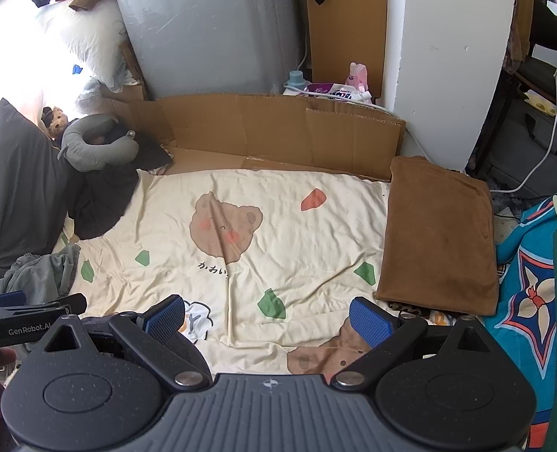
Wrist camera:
What depth does the camera see point [392, 152] at in cm? Digits only.
65.7

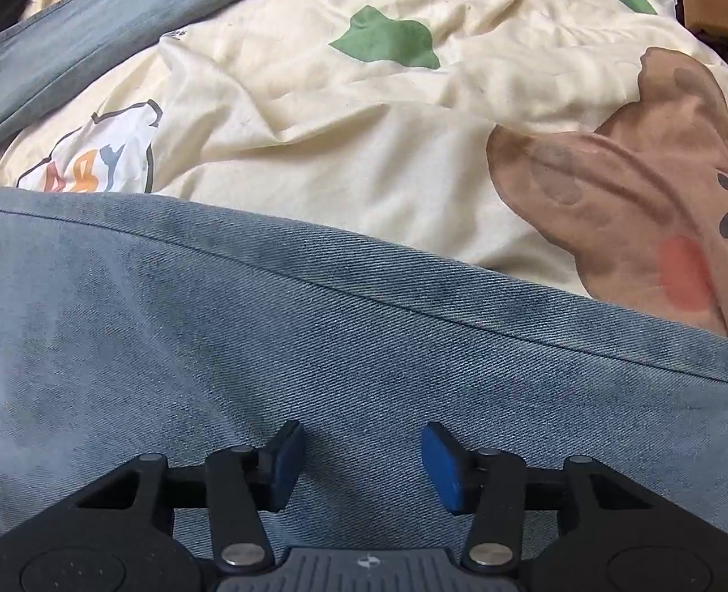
What depth does the camera see point [280, 68] at in cm? Digits only.
20.3

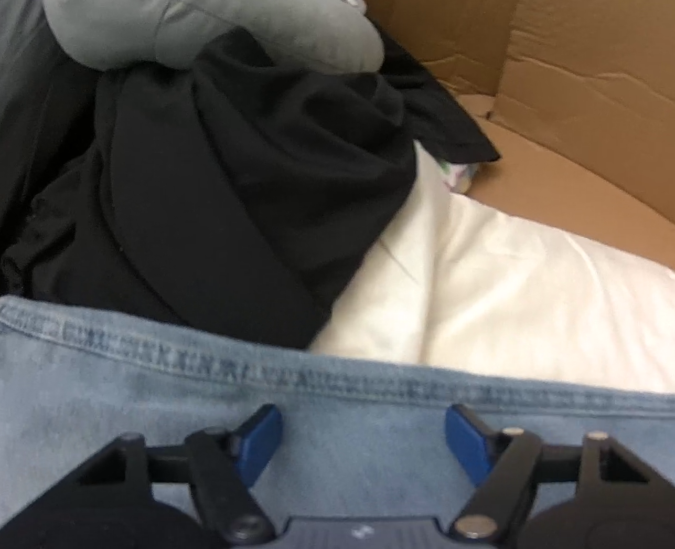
What depth does the camera see point [654, 125] at in cm? Digits only.
25.0

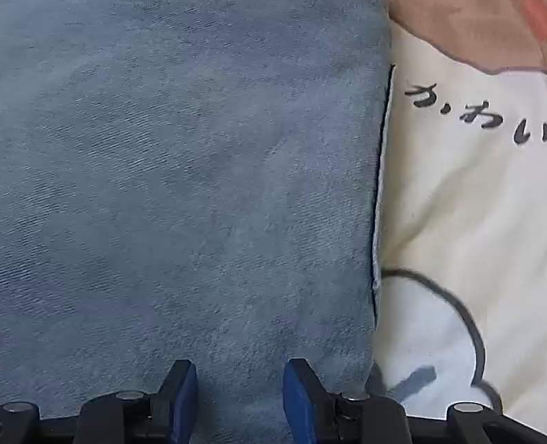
What depth does the camera see point [244, 133] at in cm? Digits only.
20.6

